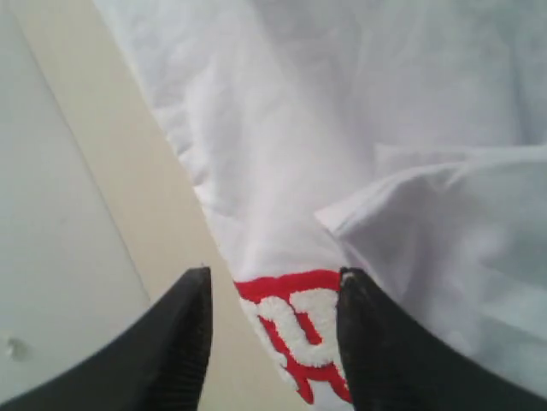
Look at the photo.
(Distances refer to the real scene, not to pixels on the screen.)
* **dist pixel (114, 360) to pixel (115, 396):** 1.3 cm
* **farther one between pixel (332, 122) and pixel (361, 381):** pixel (332, 122)
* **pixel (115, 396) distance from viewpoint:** 6.1 cm
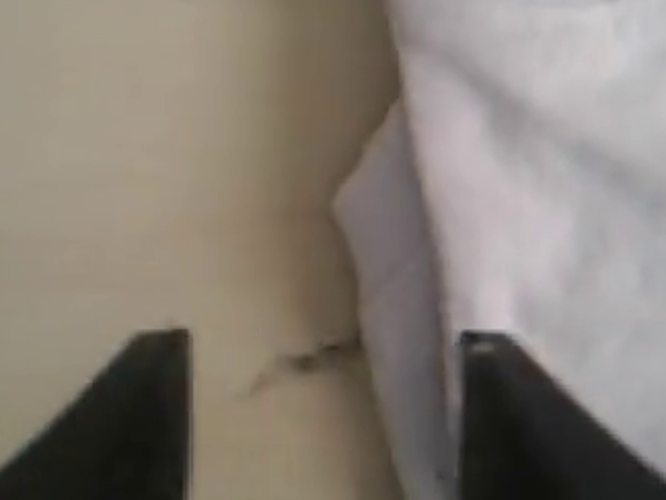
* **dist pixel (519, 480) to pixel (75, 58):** 10.6 cm
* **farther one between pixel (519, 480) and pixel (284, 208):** pixel (284, 208)
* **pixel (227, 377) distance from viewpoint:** 17.5 cm
